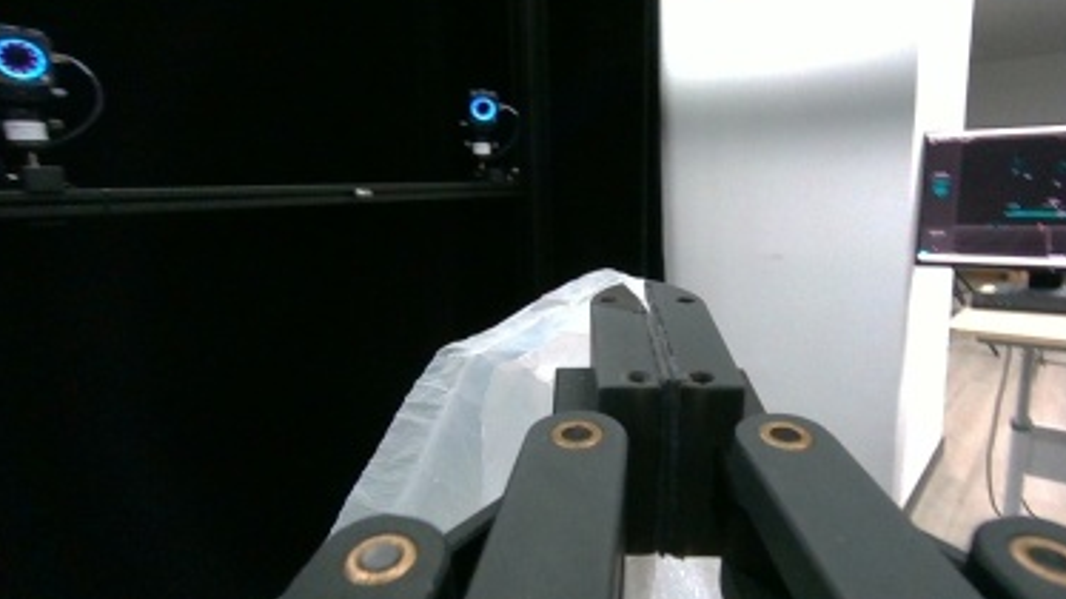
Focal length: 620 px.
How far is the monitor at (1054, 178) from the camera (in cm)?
147.8
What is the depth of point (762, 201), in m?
1.793
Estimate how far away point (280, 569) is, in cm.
134.7
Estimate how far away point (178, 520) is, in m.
1.180
